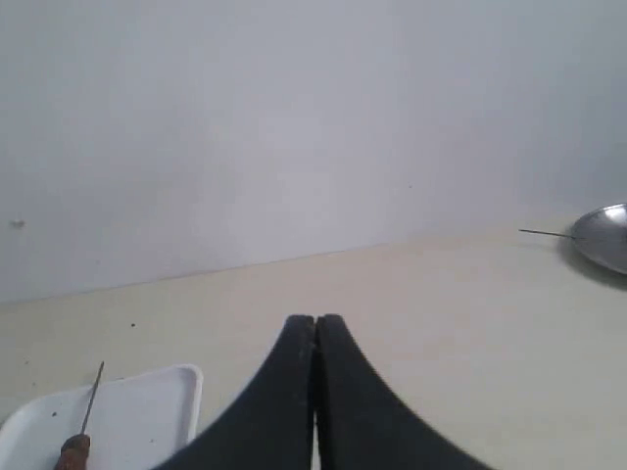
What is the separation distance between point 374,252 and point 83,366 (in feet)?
1.234

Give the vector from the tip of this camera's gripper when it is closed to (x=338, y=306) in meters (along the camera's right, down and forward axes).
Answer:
(0.029, 0.070, 0.429)

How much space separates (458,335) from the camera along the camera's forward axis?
46.4 cm

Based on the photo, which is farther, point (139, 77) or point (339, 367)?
point (139, 77)

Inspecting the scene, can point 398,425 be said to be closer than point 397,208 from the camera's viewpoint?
Yes

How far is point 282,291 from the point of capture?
606 millimetres

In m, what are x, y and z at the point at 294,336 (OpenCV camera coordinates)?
(-0.004, 0.026, 0.102)

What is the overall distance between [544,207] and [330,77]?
1.085ft

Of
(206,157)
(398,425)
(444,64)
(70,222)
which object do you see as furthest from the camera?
(70,222)

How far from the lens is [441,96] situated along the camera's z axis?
1.890 ft

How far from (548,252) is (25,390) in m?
0.604

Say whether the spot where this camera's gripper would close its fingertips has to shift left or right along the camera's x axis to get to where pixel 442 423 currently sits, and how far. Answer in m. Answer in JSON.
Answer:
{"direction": "right", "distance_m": 0.099}

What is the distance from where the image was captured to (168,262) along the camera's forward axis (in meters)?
0.691

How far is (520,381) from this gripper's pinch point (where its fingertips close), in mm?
343

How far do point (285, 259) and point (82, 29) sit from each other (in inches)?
14.72

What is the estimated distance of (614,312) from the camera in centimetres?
45.5

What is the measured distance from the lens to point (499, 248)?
0.599m

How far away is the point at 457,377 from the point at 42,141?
551mm

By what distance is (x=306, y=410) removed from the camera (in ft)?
0.253

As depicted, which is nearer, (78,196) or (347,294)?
(347,294)

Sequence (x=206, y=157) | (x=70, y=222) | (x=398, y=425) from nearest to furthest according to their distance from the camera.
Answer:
1. (x=398, y=425)
2. (x=206, y=157)
3. (x=70, y=222)

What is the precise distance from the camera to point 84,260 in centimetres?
69.1

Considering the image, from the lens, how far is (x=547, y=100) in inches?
22.72

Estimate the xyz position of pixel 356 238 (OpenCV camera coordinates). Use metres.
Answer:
(0.061, 0.032, 0.667)

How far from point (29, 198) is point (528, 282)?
0.626 metres

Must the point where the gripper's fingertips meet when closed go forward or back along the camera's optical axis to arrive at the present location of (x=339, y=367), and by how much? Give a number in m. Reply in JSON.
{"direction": "back", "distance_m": 0.031}

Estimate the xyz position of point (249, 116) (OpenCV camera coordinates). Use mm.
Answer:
(-76, -122, 590)
